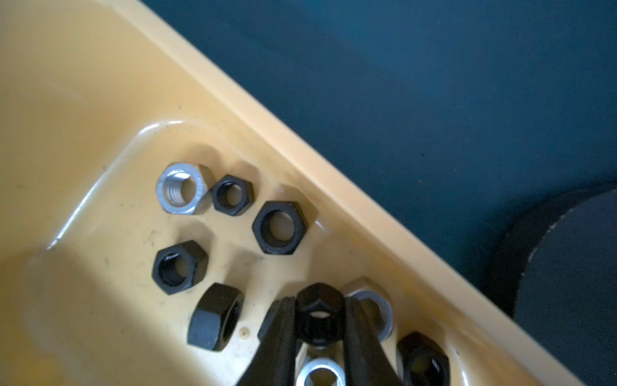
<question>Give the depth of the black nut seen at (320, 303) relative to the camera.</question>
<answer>Close to 8.4 cm.</answer>
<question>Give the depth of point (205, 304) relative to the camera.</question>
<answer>Close to 9.1 cm.</answer>
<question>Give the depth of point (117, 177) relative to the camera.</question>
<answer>Close to 11.6 cm.</answer>
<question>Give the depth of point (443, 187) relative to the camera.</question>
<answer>Close to 11.4 cm.</answer>
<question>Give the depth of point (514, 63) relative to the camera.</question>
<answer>Close to 11.8 cm.</answer>
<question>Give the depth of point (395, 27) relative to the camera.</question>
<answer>Close to 12.4 cm.</answer>
